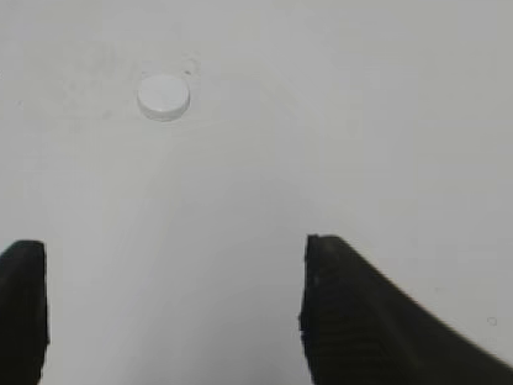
The gap from the gripper tips to the white cap is around 31.5 centimeters.
